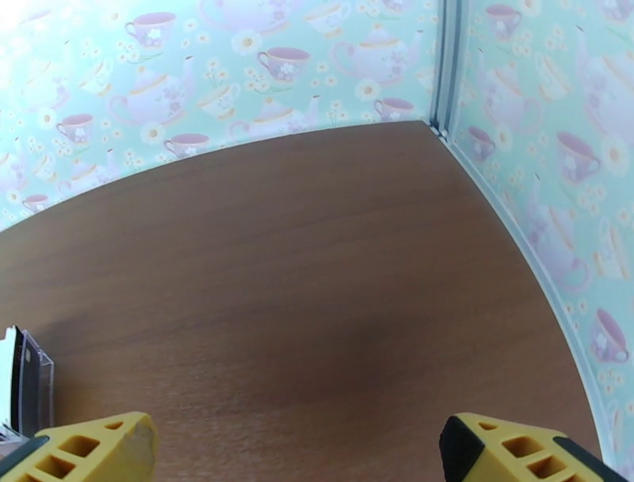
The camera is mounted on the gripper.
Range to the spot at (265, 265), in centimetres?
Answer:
approx. 30.5 cm
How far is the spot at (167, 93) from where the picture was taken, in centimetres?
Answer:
approx. 38.3 cm
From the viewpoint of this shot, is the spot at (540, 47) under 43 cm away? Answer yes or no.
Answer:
yes
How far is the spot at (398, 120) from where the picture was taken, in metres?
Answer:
approx. 0.484 m
